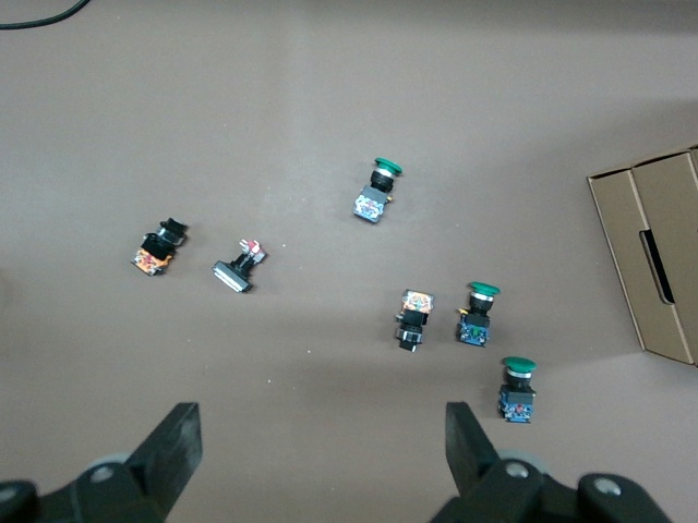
Query: How far forward along the tool axis does the green push buttons near <518, 391> sit relative to the gripper's fingertips, in centimetres? Return JSON.
Result: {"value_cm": 36}
Query: How far apart sideways are the gripper tips and the green push buttons near <518, 391>, and in what direction, in centimetres? Return JSON. Use signs: + is left.
Result: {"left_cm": -23}
